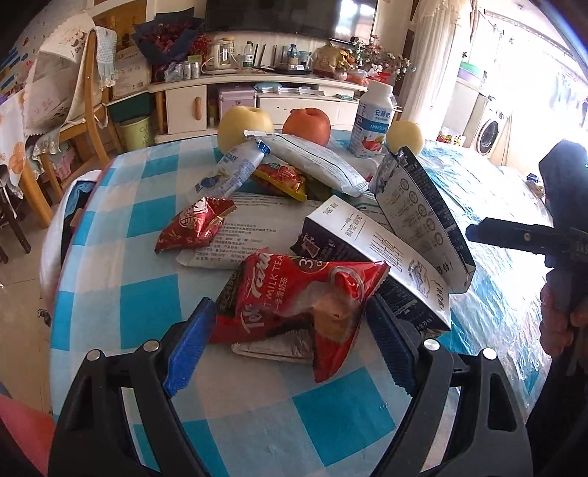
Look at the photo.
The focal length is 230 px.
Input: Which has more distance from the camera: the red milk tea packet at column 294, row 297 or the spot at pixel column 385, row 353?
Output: the red milk tea packet at column 294, row 297
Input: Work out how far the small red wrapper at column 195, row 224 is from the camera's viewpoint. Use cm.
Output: approximately 16.2 cm
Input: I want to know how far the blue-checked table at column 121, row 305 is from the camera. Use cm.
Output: approximately 13.6 cm
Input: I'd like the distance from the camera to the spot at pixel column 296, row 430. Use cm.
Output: approximately 10.0 cm
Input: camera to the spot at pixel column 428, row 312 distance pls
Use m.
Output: approximately 0.126 m
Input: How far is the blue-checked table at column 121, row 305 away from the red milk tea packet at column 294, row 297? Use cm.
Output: approximately 13.9 cm
